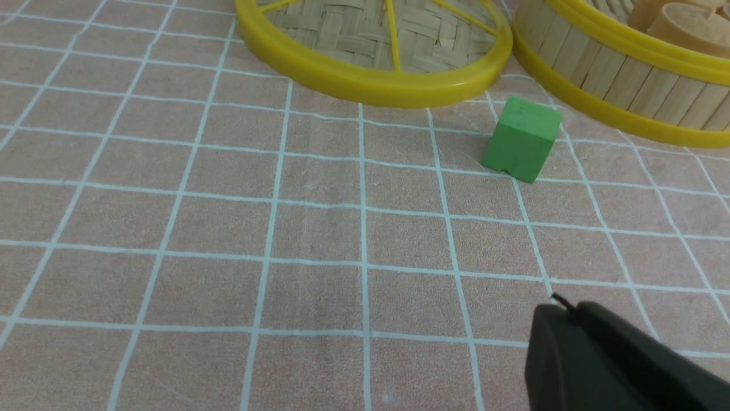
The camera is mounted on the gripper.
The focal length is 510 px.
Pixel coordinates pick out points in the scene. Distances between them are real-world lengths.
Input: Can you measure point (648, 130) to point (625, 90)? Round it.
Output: 3 cm
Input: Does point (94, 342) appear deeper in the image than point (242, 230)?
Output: nope
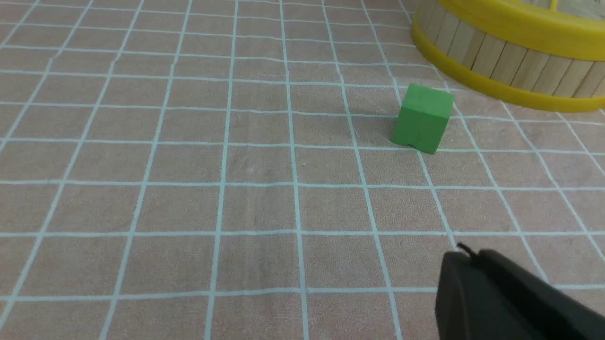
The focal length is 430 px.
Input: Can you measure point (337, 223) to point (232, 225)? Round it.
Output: 6 cm
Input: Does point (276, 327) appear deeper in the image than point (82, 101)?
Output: nope
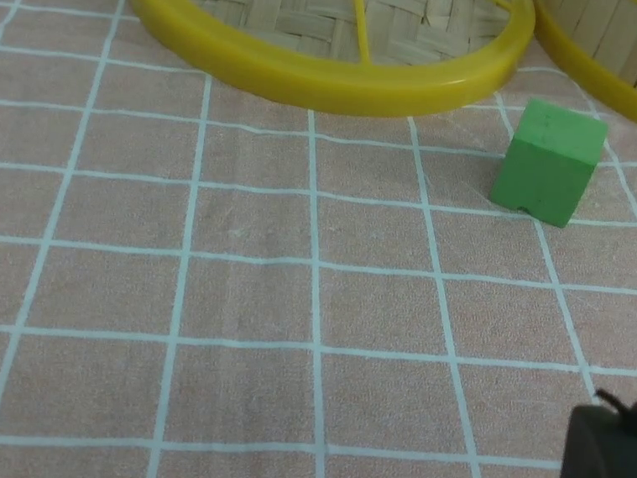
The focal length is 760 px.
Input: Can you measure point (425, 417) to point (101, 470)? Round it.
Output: 10 cm
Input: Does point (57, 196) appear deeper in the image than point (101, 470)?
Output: yep
